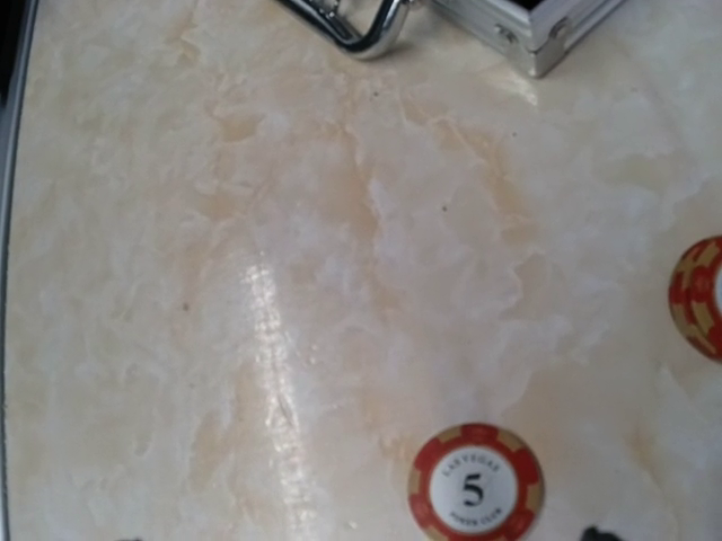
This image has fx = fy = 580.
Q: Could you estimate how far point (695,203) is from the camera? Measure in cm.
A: 17.1 cm
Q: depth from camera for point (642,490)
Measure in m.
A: 0.151 m
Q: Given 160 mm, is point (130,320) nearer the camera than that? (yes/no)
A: no
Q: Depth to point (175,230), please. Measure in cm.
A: 23.7 cm
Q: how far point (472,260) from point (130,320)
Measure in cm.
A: 14.1 cm
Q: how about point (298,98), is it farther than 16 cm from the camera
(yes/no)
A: yes
